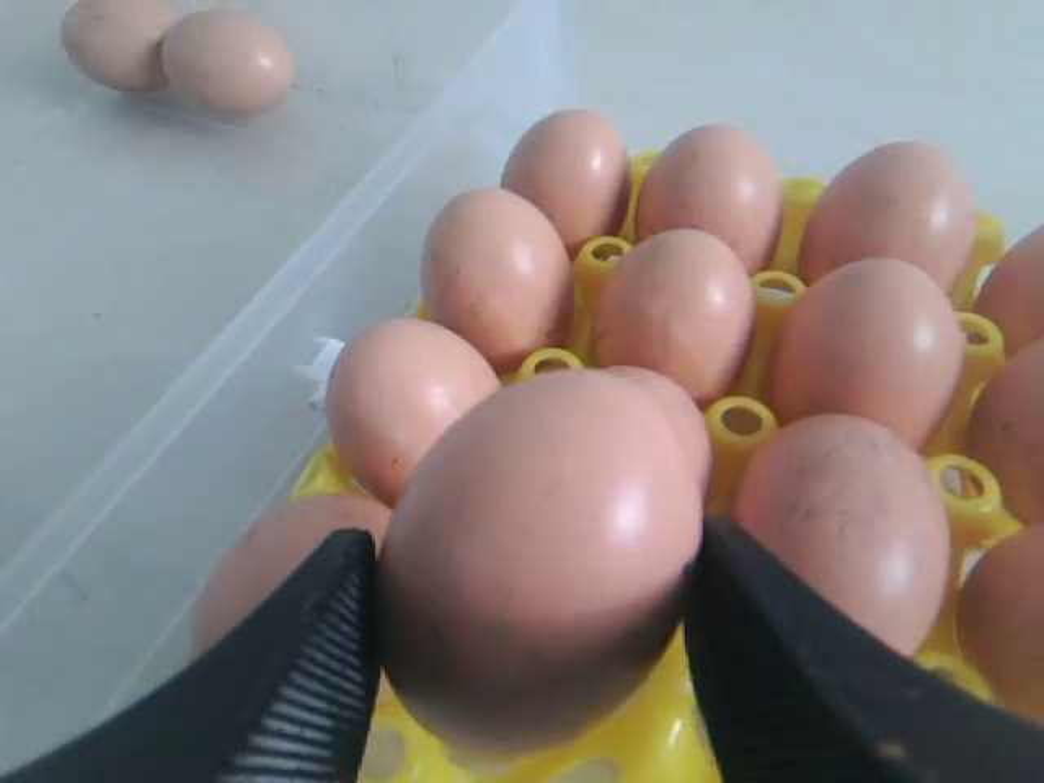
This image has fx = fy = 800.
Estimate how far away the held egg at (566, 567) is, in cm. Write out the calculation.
Real size ≈ 3.9 cm
Edges: (392, 520), (680, 599)
Apparent size = √((680 − 392)² + (599 − 520)²) = 299 px
Distance from the camera = focal length × real size ÷ apparent size = 800 × 3.9 ÷ 299 = 10.4 cm
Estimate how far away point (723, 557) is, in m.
0.103
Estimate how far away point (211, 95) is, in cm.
33.1
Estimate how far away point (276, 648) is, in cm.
8.4
